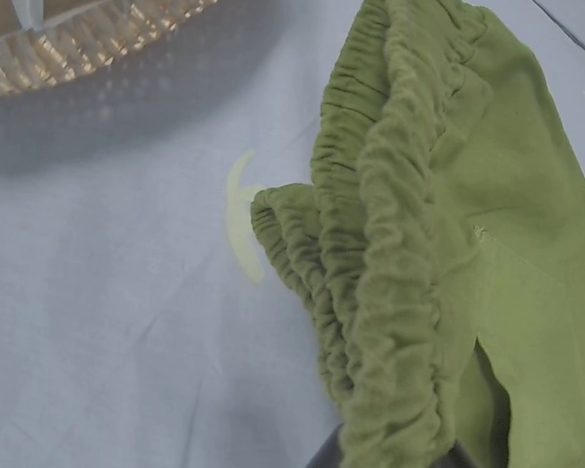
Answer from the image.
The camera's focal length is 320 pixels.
The spot at (237, 21) has a depth from the camera of 6.6 in.
Along the camera's viewing axis, the spot at (290, 39) is 6.9 in out.
The depth of the spot at (287, 345) is 4.9 in.
From the lens, the spot at (187, 77) is about 5.9 in away.
By my estimate, the spot at (271, 55) is 6.6 in from the camera.
